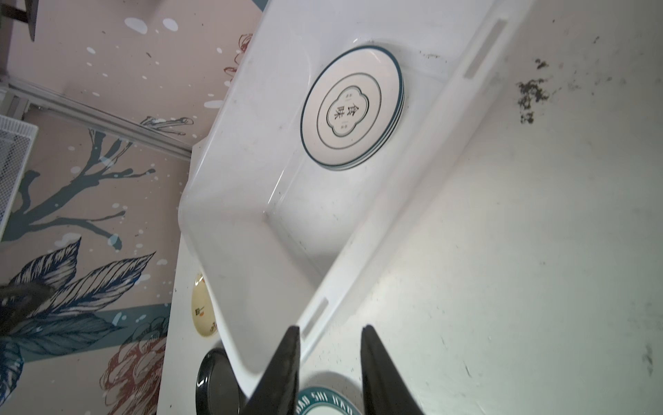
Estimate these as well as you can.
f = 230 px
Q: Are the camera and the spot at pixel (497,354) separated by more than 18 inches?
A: No.
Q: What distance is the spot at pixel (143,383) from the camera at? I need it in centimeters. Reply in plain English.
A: From where the picture was taken, the spot at pixel (143,383) is about 63 centimeters away.
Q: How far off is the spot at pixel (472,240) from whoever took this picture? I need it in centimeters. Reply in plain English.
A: Along the camera's viewing axis, the spot at pixel (472,240) is 25 centimeters out.
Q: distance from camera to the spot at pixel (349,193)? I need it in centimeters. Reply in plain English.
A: From the viewpoint of this photo, the spot at pixel (349,193) is 36 centimeters away.
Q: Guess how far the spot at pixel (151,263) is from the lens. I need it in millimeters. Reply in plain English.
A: Relative to the camera, the spot at pixel (151,263) sits at a depth of 689 millimeters.
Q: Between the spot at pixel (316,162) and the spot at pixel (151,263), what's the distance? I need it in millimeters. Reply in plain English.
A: The segment joining the spot at pixel (316,162) and the spot at pixel (151,263) has a length of 638 millimeters.
